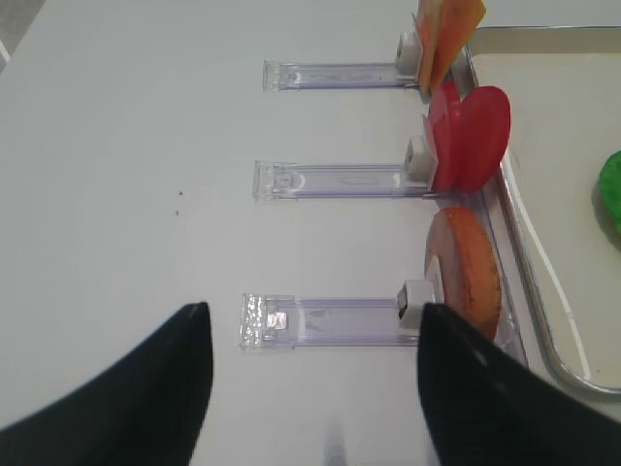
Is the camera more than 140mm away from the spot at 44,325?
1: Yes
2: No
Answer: 1
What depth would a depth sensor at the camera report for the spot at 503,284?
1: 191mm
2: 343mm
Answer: 2
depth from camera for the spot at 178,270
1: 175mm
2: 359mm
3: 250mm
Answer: 2
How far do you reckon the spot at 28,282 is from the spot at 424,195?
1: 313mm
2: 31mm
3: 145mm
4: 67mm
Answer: 1
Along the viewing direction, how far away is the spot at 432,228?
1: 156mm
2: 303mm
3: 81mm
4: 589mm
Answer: 2
